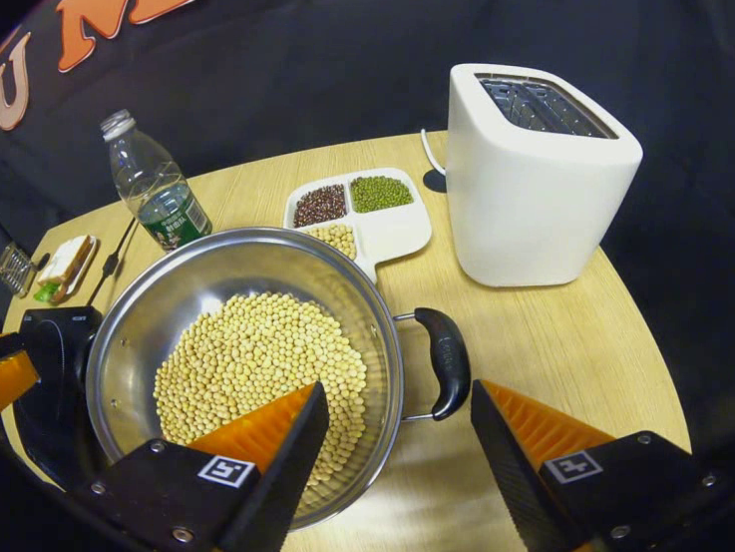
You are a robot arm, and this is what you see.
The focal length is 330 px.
[INFO] point-to-point distance the surface at (488, 426)–the surface at (232, 183): 51 cm
[INFO] less depth (the surface at (232, 183) vs the surface at (488, 426)): the surface at (488, 426)
[INFO] estimated depth of the surface at (313, 405): 13 cm
[INFO] farther from lens, the surface at (381, 30) or the surface at (467, 469): the surface at (381, 30)
[INFO] d(the surface at (467, 469), the surface at (381, 30)): 60 cm
[INFO] farther from lens, the surface at (372, 293) or the surface at (164, 318): the surface at (164, 318)
[INFO] point-to-point distance the surface at (372, 293)–the surface at (164, 318): 22 cm
